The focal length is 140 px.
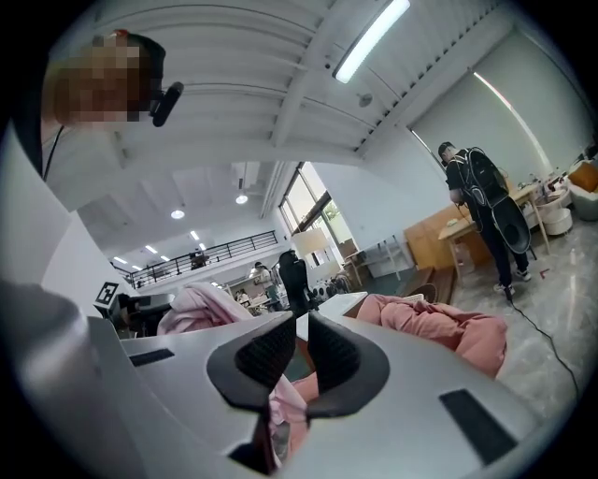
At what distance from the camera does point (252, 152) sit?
1602mm

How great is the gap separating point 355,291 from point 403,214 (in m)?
1.846

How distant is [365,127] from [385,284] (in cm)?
300.7

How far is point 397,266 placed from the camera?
2.552m

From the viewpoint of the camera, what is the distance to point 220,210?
6.480 metres

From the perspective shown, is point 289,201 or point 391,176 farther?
point 289,201

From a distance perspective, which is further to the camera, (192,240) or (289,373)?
(192,240)

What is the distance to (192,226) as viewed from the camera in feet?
18.708

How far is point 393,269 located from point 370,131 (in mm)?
2911

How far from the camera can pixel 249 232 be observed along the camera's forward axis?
704.0 centimetres

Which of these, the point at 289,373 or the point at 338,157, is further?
the point at 338,157

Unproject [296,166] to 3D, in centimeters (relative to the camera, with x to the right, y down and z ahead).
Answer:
(-27.0, -294.3, 516.4)

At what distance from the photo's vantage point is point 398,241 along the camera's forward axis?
2.535 m

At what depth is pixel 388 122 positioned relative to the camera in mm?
1962

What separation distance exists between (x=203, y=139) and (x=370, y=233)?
349.3cm

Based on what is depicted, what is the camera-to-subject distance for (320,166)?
386.0 centimetres

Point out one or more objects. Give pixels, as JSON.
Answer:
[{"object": "pink clothing", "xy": [448, 332]}, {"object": "person", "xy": [481, 210]}]

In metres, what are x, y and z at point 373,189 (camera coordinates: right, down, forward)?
(1.503, -1.133, 2.768)
